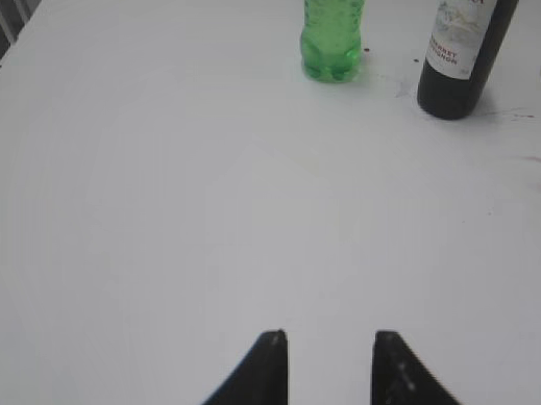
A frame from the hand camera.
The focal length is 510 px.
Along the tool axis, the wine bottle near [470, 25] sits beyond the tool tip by 337 millimetres.
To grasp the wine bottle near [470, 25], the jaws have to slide right.
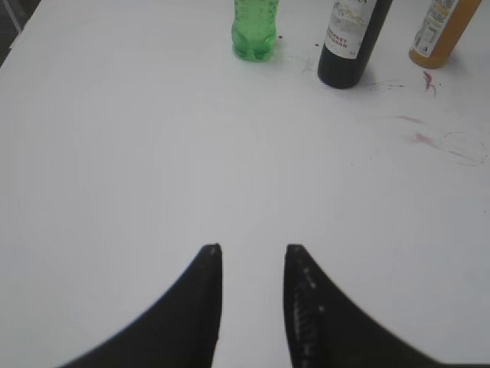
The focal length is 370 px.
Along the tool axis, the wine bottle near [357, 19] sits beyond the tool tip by 336 millimetres.
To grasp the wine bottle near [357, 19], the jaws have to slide right.
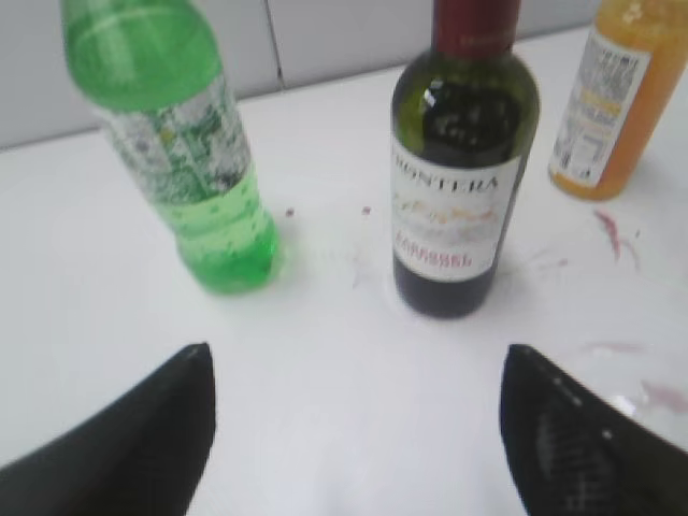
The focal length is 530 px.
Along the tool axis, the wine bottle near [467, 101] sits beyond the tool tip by 118 millimetres.
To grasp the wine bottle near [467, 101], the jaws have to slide right.
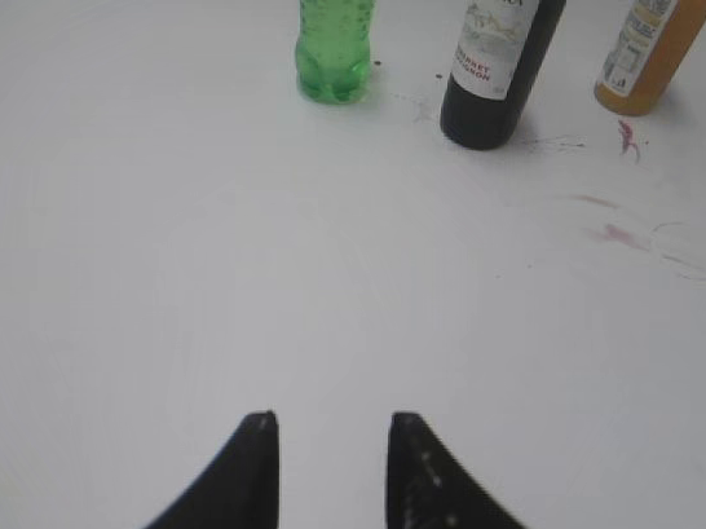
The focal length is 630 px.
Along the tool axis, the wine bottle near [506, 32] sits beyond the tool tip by 336 millimetres.
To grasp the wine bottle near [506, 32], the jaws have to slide right.
